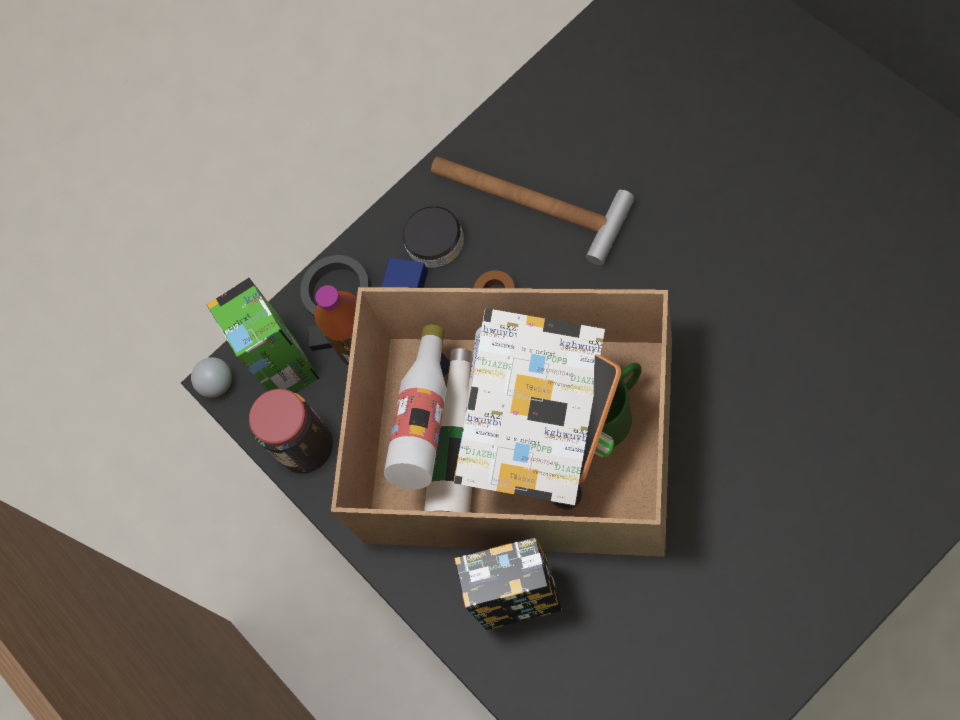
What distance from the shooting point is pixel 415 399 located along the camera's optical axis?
1689 mm

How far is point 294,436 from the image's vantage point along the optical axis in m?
1.717

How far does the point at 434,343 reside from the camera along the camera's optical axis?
1.763 metres

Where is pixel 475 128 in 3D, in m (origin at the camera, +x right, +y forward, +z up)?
(-0.007, 1.990, 0.346)

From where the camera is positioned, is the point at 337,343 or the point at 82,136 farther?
the point at 82,136

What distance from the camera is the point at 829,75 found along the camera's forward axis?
192.6 centimetres

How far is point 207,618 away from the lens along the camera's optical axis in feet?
8.075

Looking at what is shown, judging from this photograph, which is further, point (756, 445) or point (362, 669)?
point (362, 669)

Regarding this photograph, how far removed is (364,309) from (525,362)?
0.781 feet

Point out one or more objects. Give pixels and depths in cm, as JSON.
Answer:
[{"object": "box", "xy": [261, 338], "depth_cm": 171.4}, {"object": "can", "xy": [433, 236], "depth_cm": 189.7}]

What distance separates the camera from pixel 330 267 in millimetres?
1932

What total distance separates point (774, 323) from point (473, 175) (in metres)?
0.480

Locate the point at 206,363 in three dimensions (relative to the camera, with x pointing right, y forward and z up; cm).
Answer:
(-38.2, 186.1, -0.5)

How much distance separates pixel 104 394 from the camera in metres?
2.901

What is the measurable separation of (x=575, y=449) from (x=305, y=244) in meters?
1.453

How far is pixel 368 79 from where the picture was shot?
308.3cm

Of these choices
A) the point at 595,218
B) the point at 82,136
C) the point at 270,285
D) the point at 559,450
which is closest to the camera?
the point at 559,450

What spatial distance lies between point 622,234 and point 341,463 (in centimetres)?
53.8
